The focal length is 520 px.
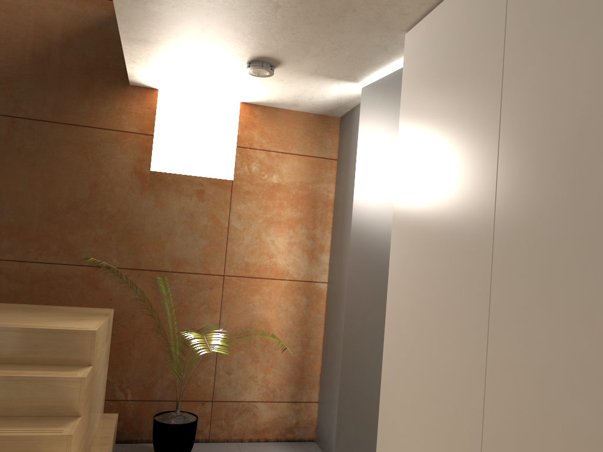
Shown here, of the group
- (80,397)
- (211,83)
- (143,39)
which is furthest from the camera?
(211,83)

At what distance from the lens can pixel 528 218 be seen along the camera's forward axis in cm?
156

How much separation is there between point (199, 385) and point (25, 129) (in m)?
2.16

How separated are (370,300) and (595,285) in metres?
1.75

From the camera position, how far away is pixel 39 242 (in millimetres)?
3554

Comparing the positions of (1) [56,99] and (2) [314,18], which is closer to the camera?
(2) [314,18]

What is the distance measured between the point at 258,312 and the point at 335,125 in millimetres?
1580

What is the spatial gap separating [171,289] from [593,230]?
9.84 ft

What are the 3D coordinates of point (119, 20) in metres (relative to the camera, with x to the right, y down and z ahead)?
(-0.94, -1.06, 2.70)

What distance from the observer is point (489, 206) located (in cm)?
175

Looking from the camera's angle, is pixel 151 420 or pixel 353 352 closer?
pixel 353 352

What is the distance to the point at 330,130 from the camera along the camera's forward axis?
4128mm

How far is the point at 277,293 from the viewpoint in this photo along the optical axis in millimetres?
3963

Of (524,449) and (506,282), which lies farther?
(506,282)

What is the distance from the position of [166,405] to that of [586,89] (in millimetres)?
3336

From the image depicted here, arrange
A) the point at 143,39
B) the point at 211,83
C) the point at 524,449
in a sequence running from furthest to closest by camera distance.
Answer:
the point at 211,83 > the point at 143,39 > the point at 524,449

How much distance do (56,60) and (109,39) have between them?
1.28ft

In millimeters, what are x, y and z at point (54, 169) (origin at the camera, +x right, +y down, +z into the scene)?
(-1702, -388, 3599)

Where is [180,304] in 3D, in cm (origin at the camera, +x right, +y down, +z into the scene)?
(-88, 57, 378)

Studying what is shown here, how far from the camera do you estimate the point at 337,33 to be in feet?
8.64

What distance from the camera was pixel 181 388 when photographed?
3.41m

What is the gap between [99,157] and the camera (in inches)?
145

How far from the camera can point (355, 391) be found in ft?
9.98
